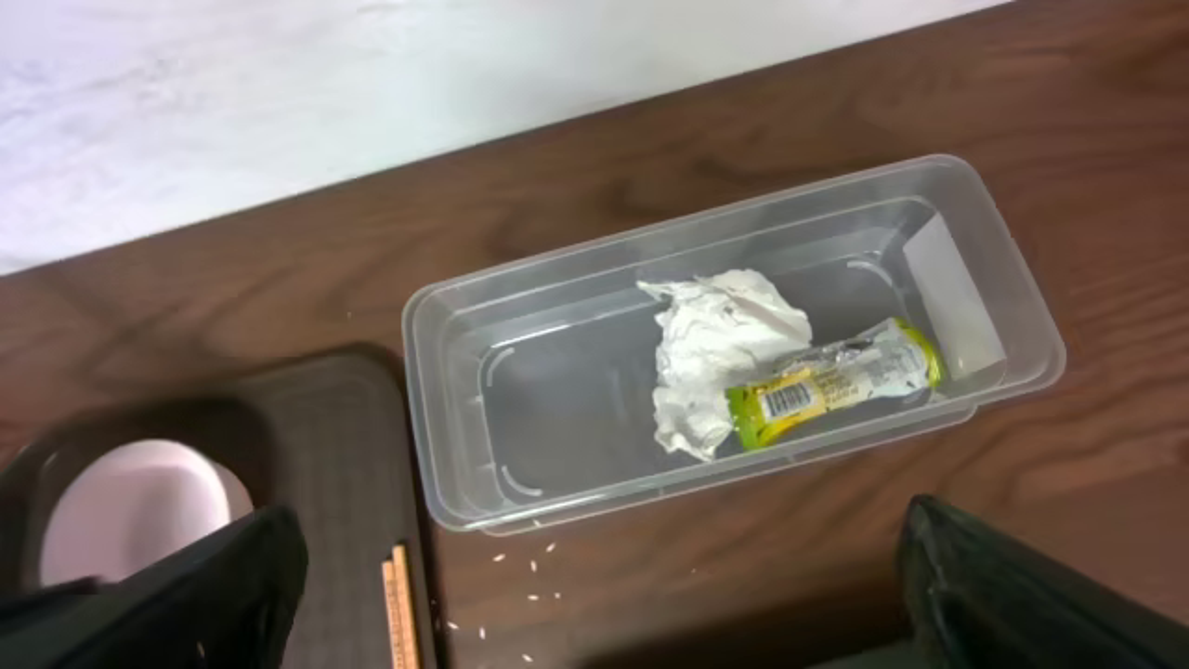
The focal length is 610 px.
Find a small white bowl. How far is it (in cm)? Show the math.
Position in the image: (155, 495)
Edges: (41, 554), (216, 463)
Apparent size = sqrt((216 - 41)**2 + (554 - 463)**2) = 197 px
Real size ~ 12.1 cm
Depth = focal length * real size / apparent size = 610 * 12.1 / 197 = 37.5 cm
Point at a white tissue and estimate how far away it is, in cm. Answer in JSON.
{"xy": [732, 326], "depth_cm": 37.8}
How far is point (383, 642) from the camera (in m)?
0.37
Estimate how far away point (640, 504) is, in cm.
38.4
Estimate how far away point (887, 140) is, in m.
0.44
